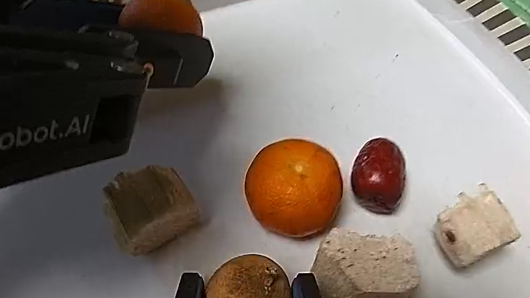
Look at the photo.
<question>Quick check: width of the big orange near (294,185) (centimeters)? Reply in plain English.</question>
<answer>The big orange near (294,185) is approximately 3.1 centimeters in width.</answer>
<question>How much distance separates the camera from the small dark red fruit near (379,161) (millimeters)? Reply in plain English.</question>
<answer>Measured from the camera, the small dark red fruit near (379,161) is 139 millimeters away.</answer>
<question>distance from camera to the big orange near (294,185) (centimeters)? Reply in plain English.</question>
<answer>From the viewpoint of this photo, the big orange near (294,185) is 12.6 centimeters away.</answer>
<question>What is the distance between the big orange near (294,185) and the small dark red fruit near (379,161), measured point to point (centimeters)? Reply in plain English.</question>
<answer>The big orange near (294,185) and the small dark red fruit near (379,161) sit about 3.6 centimeters from each other.</answer>
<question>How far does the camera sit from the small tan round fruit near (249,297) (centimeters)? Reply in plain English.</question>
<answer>The small tan round fruit near (249,297) appears at a camera distance of 10.8 centimeters.</answer>
